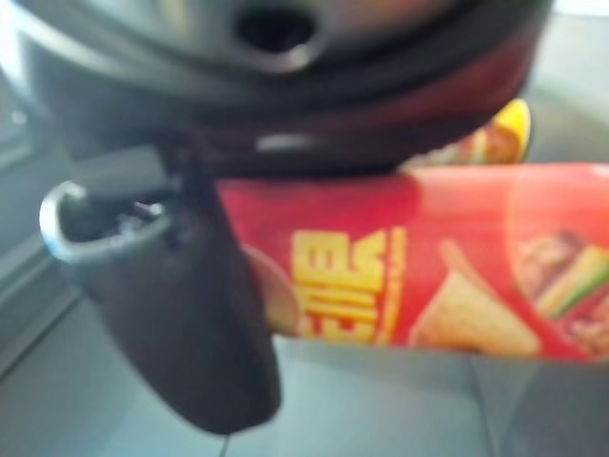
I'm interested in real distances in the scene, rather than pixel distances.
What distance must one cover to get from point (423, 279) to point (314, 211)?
30mm

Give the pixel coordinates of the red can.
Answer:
(458, 286)

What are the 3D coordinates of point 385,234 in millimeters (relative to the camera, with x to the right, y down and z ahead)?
(19, -1, 66)

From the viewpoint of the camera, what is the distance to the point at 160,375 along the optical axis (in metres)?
0.062

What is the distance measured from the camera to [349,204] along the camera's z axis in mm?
68

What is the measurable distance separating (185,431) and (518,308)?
275 mm

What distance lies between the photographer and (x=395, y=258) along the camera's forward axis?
0.066 m

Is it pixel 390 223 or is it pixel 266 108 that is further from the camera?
pixel 390 223

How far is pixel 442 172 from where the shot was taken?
0.231ft

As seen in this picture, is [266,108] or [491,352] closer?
[266,108]

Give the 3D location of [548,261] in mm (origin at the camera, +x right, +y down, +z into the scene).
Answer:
(54, 5, 64)

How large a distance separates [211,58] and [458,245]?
0.061m

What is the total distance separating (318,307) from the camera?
69 mm

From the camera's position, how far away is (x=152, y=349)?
0.059 meters

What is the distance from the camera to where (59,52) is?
0.040 metres

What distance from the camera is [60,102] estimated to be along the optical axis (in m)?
0.045
